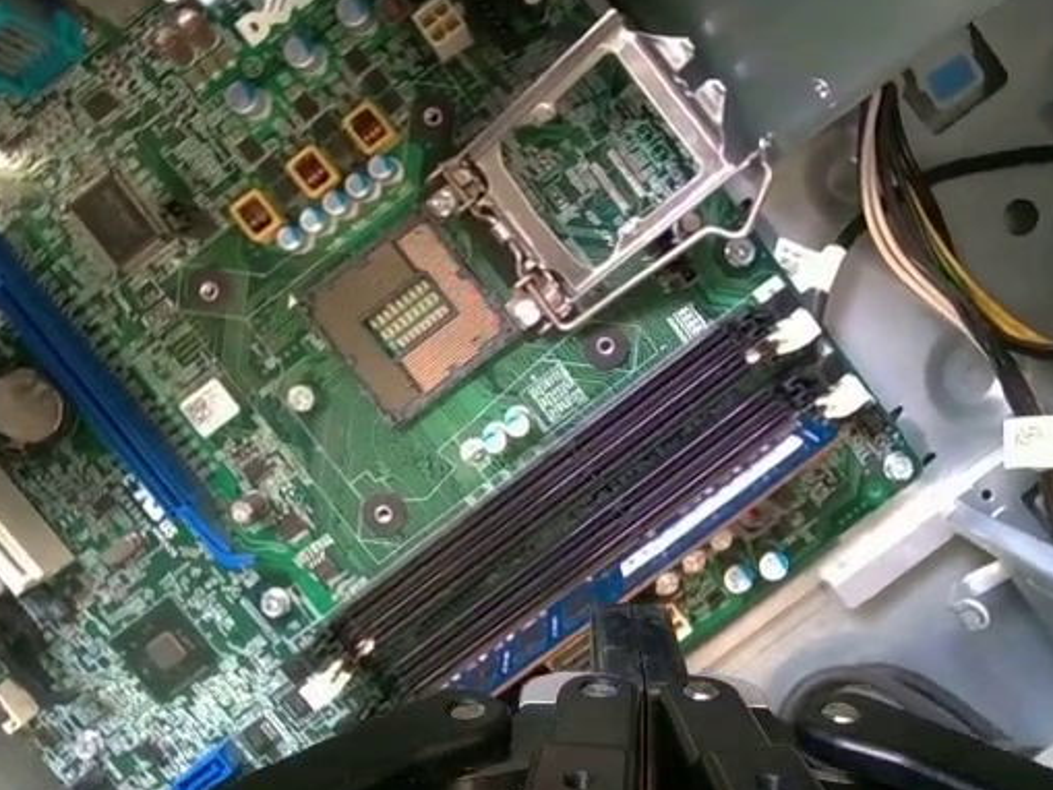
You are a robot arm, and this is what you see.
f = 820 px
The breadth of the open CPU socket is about 39 mm.
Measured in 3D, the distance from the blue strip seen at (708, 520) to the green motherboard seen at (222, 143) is 158 mm.
